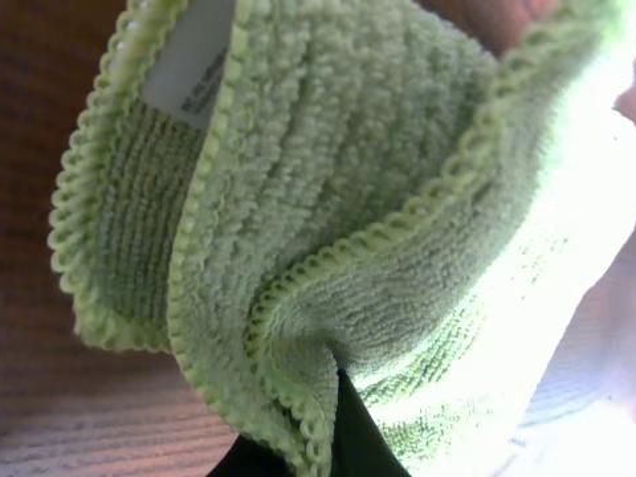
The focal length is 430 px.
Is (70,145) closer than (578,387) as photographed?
Yes

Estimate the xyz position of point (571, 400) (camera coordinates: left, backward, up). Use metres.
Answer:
(-0.207, -0.353, -0.133)

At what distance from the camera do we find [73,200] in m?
0.063

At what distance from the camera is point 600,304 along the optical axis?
1.038 feet

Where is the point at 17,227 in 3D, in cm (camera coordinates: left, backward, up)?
(4.9, -6.8, 0.2)

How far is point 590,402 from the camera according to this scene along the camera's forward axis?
40.6 cm

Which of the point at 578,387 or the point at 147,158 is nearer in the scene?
the point at 147,158

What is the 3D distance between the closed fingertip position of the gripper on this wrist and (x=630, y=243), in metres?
0.314

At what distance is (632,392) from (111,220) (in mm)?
685

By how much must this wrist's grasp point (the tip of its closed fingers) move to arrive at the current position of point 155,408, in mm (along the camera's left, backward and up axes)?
(34, -2, -5)

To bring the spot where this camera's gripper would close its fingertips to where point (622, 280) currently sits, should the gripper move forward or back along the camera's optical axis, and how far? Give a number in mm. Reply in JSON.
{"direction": "forward", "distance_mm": 237}

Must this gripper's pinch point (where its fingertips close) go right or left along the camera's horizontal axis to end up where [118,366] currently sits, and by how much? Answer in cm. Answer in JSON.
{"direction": "left", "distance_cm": 3.8}

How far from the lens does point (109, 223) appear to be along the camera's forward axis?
0.210 ft

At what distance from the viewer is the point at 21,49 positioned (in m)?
0.061

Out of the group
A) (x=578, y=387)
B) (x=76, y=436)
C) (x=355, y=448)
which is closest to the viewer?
(x=355, y=448)

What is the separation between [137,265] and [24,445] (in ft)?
0.152

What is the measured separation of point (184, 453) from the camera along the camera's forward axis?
0.352 ft

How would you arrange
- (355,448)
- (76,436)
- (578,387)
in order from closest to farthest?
(355,448) → (76,436) → (578,387)

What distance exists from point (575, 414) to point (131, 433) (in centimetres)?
40.5

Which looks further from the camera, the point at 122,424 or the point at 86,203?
the point at 122,424

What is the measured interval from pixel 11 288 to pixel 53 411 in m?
0.028

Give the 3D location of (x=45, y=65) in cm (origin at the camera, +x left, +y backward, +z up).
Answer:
(4.1, -6.4, 2.6)

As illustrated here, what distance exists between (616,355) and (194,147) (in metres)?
0.478

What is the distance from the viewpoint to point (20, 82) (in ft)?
0.205

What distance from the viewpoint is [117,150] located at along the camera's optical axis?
0.062 meters

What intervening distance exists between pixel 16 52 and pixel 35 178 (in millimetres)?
19

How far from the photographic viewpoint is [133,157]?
63mm
